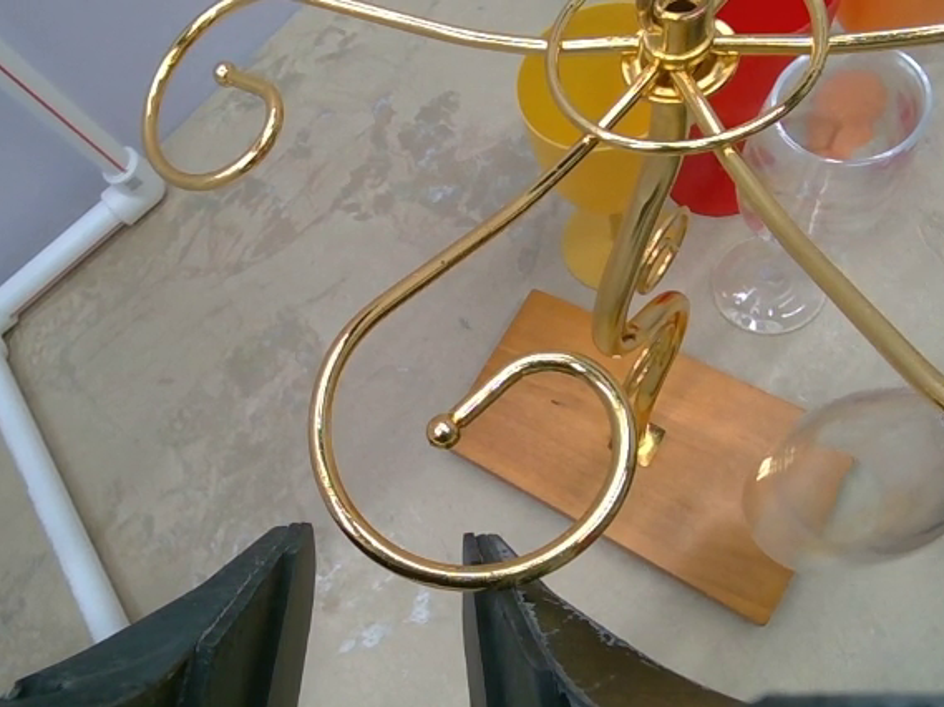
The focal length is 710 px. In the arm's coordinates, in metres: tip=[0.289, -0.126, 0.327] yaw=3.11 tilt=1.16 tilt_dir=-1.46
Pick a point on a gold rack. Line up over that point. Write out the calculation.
Gold rack: at (682, 50)
Where the gripper would land: (556, 586)
Error right in the image ≈ 0.067 m
Error up in the image ≈ 0.092 m
Image right, in the arm's axes = (cos(yaw), sin(yaw)) = (cos(3.11), sin(3.11)) = (-1.000, 0.032)
Image up, in the arm's axes = (-sin(yaw), cos(yaw)) = (-0.032, -1.000)
Move = error right × image right + error up × image up = 0.067 × (-1.000, 0.032) + 0.092 × (-0.032, -1.000) = (-0.070, -0.090) m
Target = tip + move = (0.289, -0.126) + (-0.070, -0.090) = (0.219, -0.216) m
Distance to move = √((-0.070)² + (-0.090)²) = 0.114 m
Lined up to begin with (within 0.02 m)? 0.114 ≥ 0.02, so no
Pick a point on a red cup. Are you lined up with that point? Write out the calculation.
Red cup: at (707, 195)
Where the gripper would land: (556, 586)
Error right in the image ≈ 0.111 m
Error up in the image ≈ 0.245 m
Image right, in the arm's axes = (cos(yaw), sin(yaw)) = (cos(3.11), sin(3.11)) = (-1.000, 0.032)
Image up, in the arm's axes = (-sin(yaw), cos(yaw)) = (-0.032, -1.000)
Move = error right × image right + error up × image up = 0.111 × (-1.000, 0.032) + 0.245 × (-0.032, -1.000) = (-0.119, -0.241) m
Target = tip + move = (0.289, -0.126) + (-0.119, -0.241) = (0.170, -0.367) m
Distance to move = √((-0.119)² + (-0.241)²) = 0.269 m
Lined up (within 0.02 m)? 0.269 ≥ 0.02, so no
